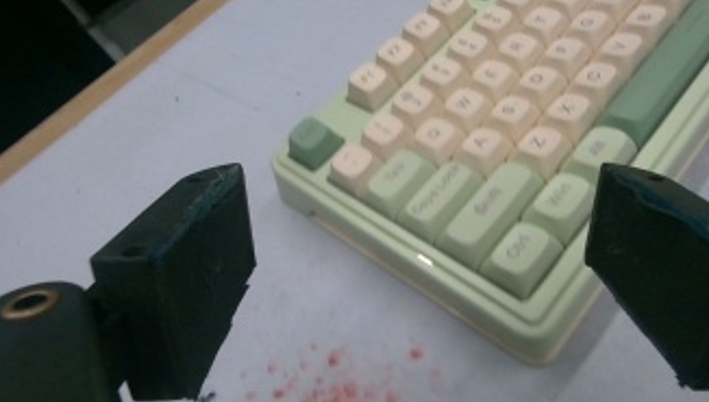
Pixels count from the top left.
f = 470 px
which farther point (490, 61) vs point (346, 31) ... point (346, 31)
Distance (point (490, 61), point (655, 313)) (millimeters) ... 142
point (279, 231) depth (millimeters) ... 229
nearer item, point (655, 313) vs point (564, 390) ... point (655, 313)
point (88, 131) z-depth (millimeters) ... 365
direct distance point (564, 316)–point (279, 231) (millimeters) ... 137
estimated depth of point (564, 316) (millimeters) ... 137
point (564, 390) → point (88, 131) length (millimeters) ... 361
